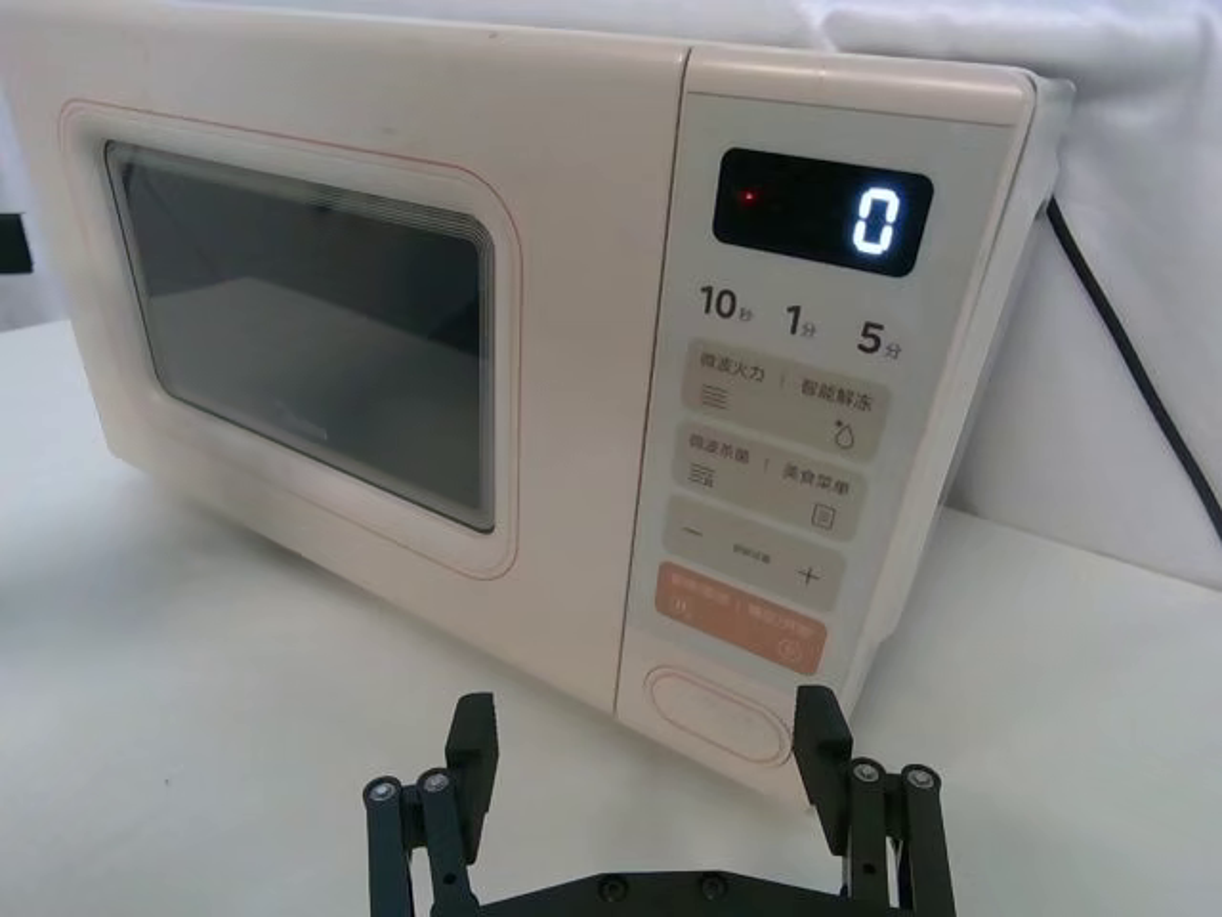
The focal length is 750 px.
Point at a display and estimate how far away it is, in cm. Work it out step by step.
Position in the image: (842, 214)
Edge pixels: (718, 190), (922, 228)
Size in pixels = √((922 - 718)² + (228 - 190)²) = 208 px
True size ≈ 5.2 cm
Depth = focal length × true size / size in pixels = 750 × 5.2 / 208 = 18.8 cm
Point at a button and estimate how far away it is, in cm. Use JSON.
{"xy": [690, 702], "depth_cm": 27.6}
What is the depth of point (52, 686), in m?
0.318
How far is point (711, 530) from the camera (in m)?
0.240
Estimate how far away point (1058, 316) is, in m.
0.438
